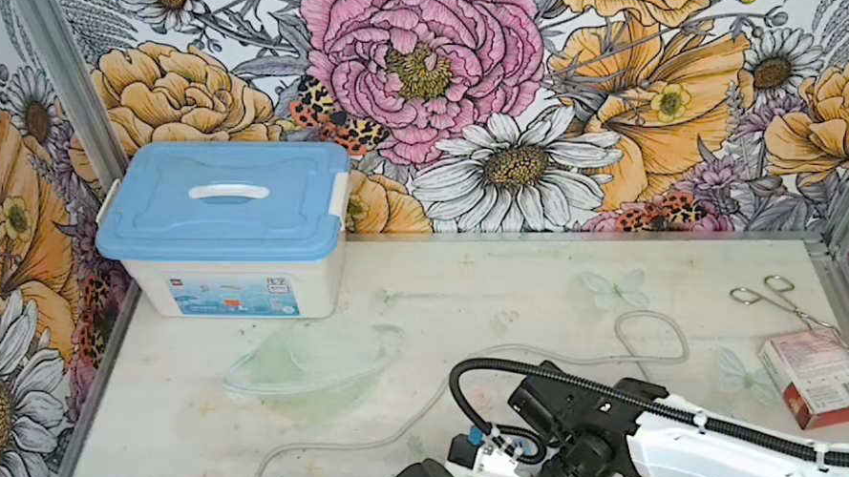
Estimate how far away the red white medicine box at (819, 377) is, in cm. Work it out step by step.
Actual size ≈ 13.9 cm
Edges: (797, 333), (841, 421)
Size in the image = √((841 − 797)² + (421 − 333)²) = 98 px
Focal length ≈ 730 px
Distance from the camera = focal length × actual size ÷ size in the image = 730 × 13.9 ÷ 98 = 103.5 cm
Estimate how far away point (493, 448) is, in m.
0.758
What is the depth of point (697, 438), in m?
0.574
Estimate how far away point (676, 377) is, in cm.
106.3
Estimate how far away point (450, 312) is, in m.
1.142
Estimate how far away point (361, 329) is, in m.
1.123
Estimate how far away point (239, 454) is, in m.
0.981
